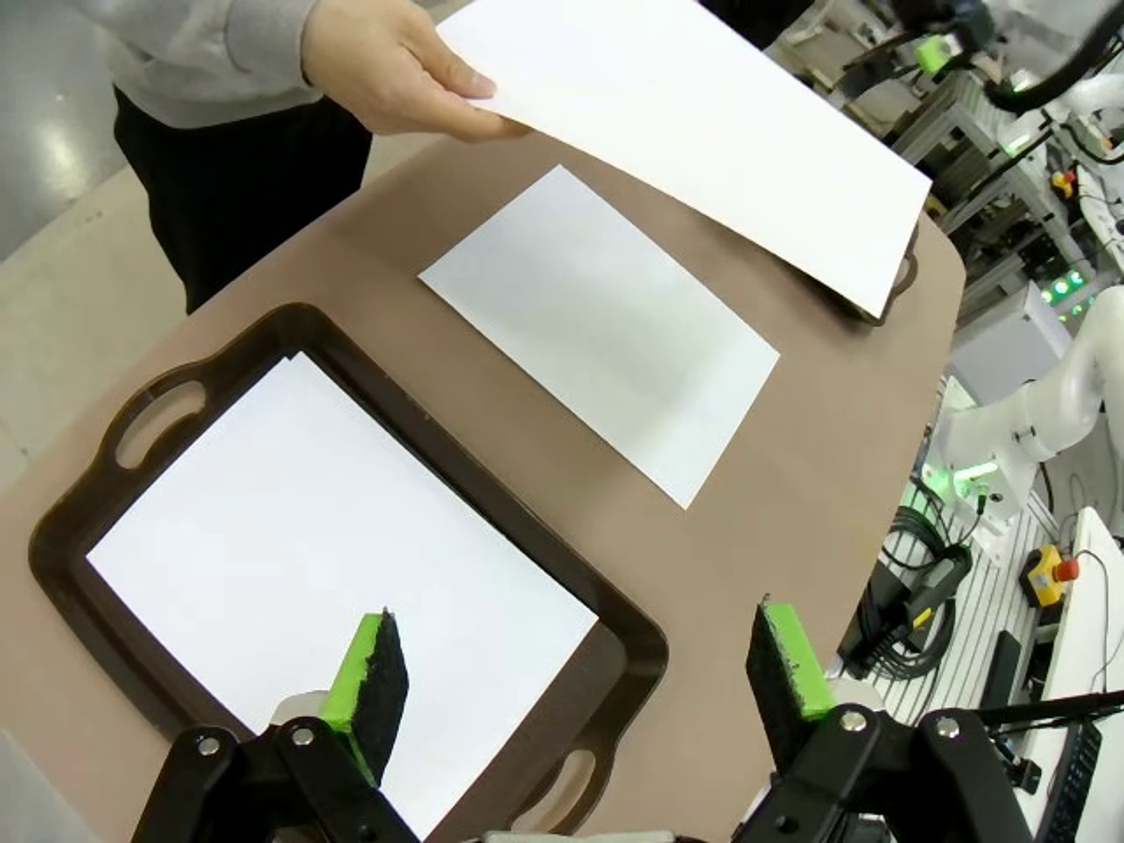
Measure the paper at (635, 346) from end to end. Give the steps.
Real size ≈ 29.2 cm
Edge pixels: (488, 219), (733, 431)
Apparent size = √((733 - 488)² + (431 - 219)²) = 324 px
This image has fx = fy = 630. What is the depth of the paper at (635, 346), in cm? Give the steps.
Distance from the camera = focal length · real size / apparent size = 630 · 29.2 / 324 = 56.8 cm
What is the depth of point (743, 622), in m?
0.497
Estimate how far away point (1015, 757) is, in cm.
67.3
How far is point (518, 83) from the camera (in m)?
0.322
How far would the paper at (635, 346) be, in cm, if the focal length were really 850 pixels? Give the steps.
Distance from the camera = focal length · real size / apparent size = 850 · 29.2 / 324 = 76.6 cm
